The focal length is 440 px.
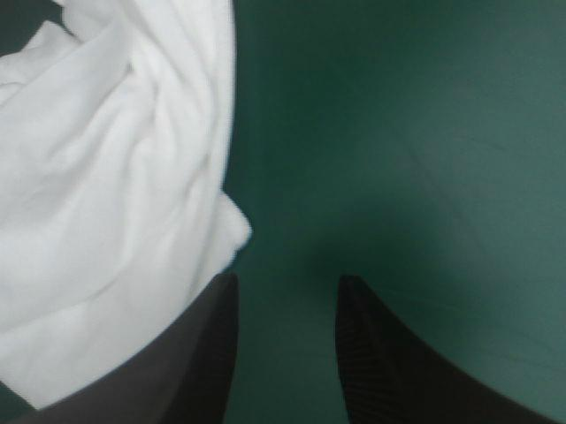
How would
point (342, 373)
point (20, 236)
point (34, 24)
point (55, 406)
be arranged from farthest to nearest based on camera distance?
point (34, 24), point (20, 236), point (342, 373), point (55, 406)

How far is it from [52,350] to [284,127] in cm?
13.6

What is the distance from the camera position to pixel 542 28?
0.172 metres

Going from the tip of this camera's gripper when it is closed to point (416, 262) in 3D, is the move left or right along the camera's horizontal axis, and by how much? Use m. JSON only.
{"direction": "right", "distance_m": 0.054}

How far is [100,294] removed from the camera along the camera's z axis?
184 millimetres

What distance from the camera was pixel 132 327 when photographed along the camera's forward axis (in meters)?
0.178

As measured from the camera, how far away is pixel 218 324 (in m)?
0.094

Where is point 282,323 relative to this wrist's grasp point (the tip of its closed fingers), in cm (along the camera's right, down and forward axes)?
(-0.1, 2.6, 7.1)

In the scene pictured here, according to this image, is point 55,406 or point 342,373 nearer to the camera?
point 55,406

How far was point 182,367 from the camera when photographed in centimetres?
7.5

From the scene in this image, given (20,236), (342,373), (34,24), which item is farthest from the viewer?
(34,24)

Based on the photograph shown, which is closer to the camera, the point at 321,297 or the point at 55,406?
the point at 55,406

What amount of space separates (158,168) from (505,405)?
0.151 m

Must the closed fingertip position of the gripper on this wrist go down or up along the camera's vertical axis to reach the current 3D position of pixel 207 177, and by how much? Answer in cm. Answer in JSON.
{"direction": "up", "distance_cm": 3.8}

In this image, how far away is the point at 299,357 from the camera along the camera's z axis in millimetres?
191

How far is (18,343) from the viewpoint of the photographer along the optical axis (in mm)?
184

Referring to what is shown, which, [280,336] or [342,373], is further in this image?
[280,336]

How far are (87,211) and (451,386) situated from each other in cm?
15.0

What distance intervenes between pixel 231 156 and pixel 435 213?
92 mm

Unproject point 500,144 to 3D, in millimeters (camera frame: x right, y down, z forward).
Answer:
(87, -19, 176)

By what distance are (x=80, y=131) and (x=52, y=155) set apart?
0.046 ft

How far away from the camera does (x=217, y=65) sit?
184mm

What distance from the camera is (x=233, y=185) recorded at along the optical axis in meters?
0.200

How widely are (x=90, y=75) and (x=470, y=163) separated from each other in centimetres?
15.7

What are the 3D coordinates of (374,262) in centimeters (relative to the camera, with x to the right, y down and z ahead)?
(3.9, 3.0, 18.5)

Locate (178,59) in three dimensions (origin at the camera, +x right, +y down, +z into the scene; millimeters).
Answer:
(-44, -56, 185)

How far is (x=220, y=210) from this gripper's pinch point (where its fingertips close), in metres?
0.076
